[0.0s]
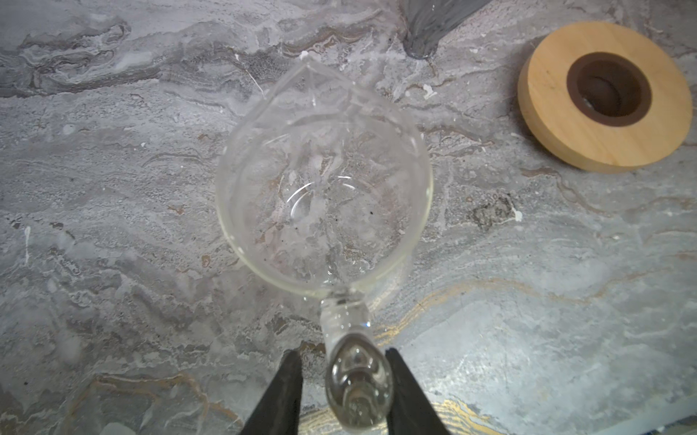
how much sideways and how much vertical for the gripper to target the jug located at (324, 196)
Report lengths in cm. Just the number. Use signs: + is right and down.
[-1.2, -1.7]

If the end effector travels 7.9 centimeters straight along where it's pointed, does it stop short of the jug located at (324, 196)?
yep

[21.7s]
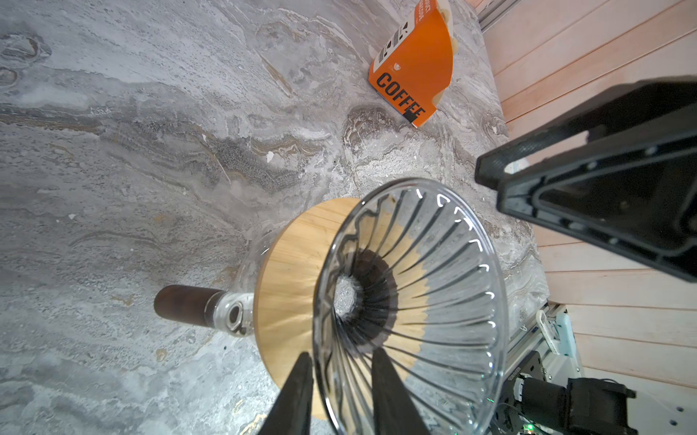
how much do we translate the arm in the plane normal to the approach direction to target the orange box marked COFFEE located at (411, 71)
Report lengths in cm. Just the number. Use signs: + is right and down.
[10.0, -11.2]

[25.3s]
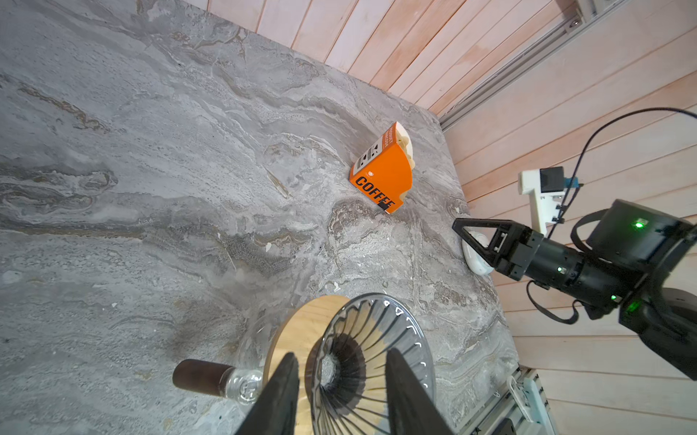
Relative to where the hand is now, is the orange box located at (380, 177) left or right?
right

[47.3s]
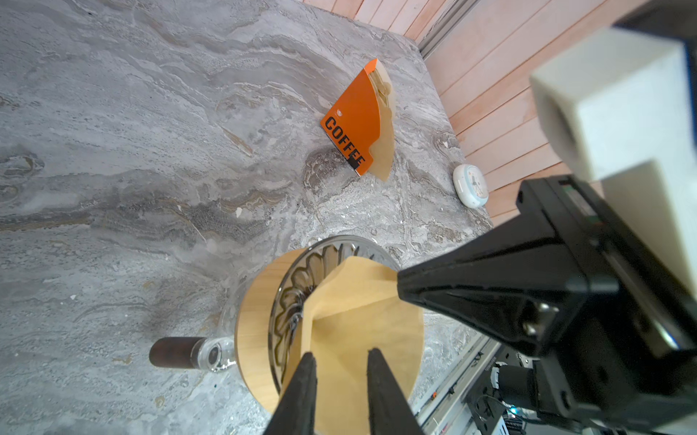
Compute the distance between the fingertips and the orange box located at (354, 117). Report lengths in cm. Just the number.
35.5

